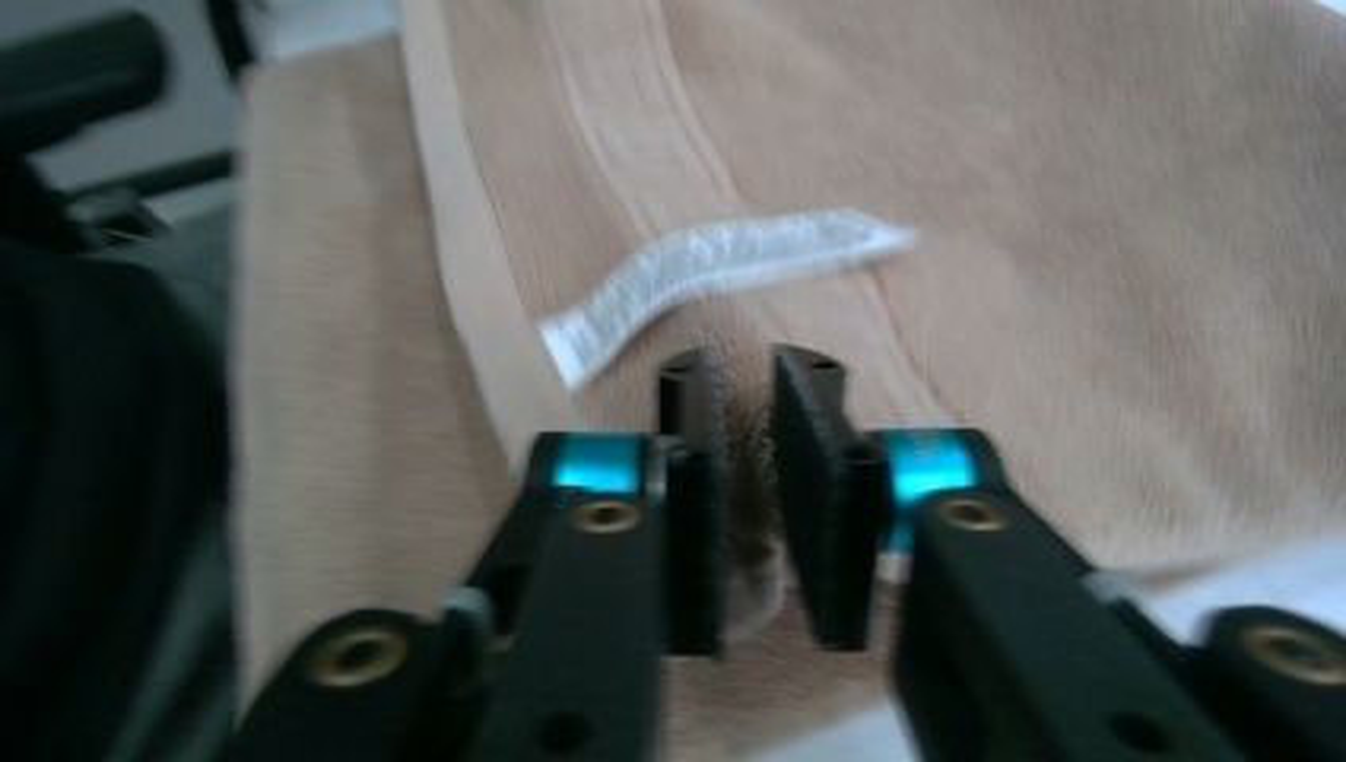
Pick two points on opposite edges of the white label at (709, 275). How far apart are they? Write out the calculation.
Physical size ≈ 8.9 cm
Endpoints: (548, 342), (859, 213)
Size in pixels = √((859 − 548)² + (342 − 213)²) = 337 px
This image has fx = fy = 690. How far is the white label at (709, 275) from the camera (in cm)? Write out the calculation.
Distance from the camera = focal length × physical size ÷ size in pixels = 690 × 8.9 ÷ 337 = 18.2 cm
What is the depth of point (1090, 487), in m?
0.143
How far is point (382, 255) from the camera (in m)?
0.210
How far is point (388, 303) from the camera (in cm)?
20.1
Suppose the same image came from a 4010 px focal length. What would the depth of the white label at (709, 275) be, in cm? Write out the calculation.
Distance from the camera = focal length × physical size ÷ size in pixels = 4010 × 8.9 ÷ 337 = 105.9 cm
